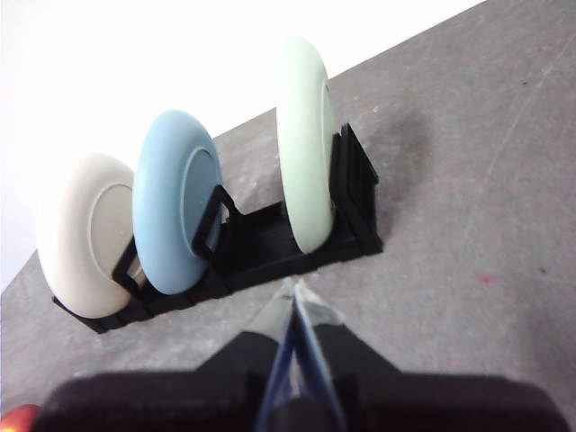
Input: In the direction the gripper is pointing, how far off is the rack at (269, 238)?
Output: About 32.3cm, forward only.
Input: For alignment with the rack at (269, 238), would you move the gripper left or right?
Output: From what I can see, left.
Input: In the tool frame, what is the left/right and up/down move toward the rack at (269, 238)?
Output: It's 3.0cm left and 12.8cm down in the gripper's frame.
